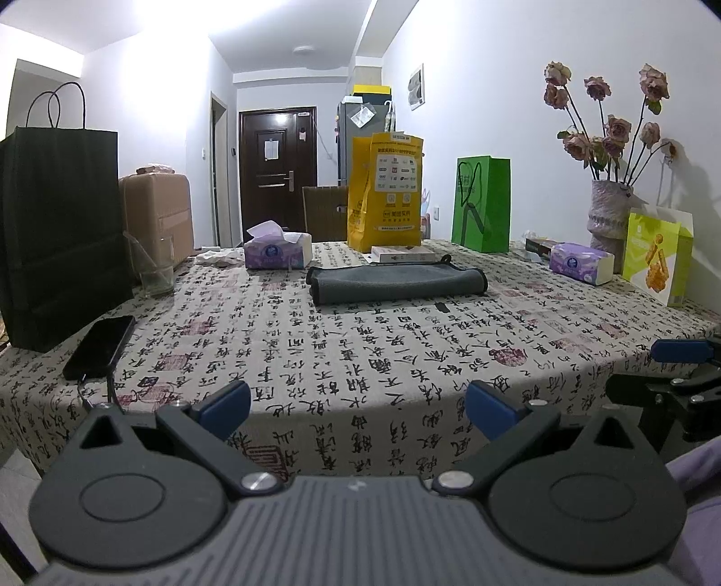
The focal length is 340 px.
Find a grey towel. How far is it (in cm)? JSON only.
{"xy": [371, 290], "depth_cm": 50.0}
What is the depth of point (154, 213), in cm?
56.0
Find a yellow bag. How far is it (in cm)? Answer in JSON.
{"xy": [384, 188], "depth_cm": 78.0}
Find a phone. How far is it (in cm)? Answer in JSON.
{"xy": [96, 357], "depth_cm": 30.6}
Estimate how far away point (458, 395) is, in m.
0.283
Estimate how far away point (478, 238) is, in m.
0.872
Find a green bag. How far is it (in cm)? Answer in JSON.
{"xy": [481, 210], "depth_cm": 84.5}
